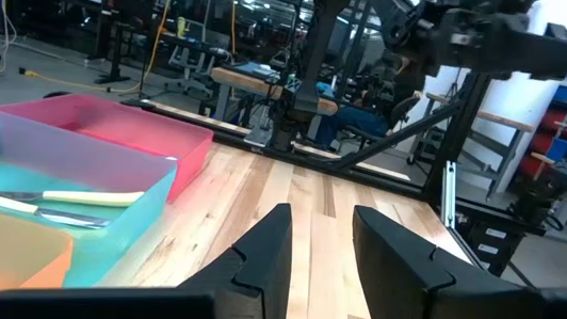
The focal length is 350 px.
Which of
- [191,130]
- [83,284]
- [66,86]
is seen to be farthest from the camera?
[66,86]

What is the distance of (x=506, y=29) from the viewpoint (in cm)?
34.0

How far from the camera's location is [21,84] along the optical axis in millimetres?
3231

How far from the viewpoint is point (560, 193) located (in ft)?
2.370

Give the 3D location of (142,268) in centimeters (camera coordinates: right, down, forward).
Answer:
(-14.0, 10.8, 34.4)

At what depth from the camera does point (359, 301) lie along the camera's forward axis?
0.385 metres

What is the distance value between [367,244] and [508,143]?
13.289 feet

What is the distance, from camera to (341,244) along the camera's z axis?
0.493m

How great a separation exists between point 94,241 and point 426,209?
64.7cm

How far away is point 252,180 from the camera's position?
0.624 meters

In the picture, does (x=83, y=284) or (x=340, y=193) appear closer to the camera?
(x=83, y=284)

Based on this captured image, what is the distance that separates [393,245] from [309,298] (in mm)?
321

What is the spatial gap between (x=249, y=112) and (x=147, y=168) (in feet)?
7.976

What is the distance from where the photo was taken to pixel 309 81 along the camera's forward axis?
0.731m

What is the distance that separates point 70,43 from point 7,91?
174.1 cm

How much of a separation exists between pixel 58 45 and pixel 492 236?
17.220ft

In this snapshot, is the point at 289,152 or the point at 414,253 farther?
the point at 289,152

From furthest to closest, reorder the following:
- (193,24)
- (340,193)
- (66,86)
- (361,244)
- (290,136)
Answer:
(193,24), (66,86), (290,136), (340,193), (361,244)

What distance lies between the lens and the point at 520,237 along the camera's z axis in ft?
2.528

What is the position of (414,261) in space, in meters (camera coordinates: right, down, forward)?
(0.026, 0.020, 0.067)

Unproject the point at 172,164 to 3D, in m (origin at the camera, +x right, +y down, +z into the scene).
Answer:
(-0.137, 0.007, 0.427)

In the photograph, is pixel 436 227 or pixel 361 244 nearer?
pixel 361 244

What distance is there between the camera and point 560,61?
1.096 ft
